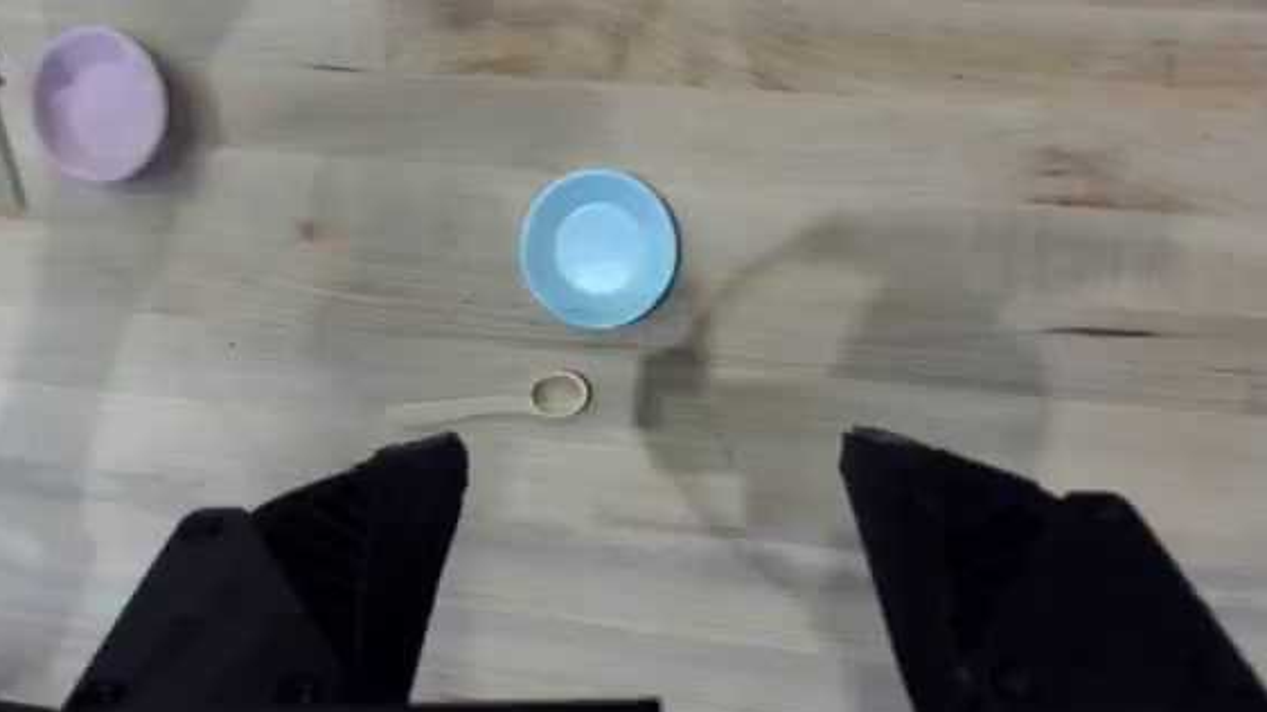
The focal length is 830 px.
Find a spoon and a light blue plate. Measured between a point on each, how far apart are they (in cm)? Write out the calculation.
Spoon: pixel (483, 404), depth ≈ 43.7 cm
Light blue plate: pixel (596, 246), depth ≈ 41.6 cm
Offset across the image ≈ 10.1 cm
Depth offset = 43.7 - 41.6 = 2.1 cm
Total distance = √(offset across the image² + depth offset²) = √(10.1² + 2.1²) = 10.3 cm
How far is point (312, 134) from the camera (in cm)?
43.2
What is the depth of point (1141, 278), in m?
0.391
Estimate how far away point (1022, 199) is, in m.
0.393
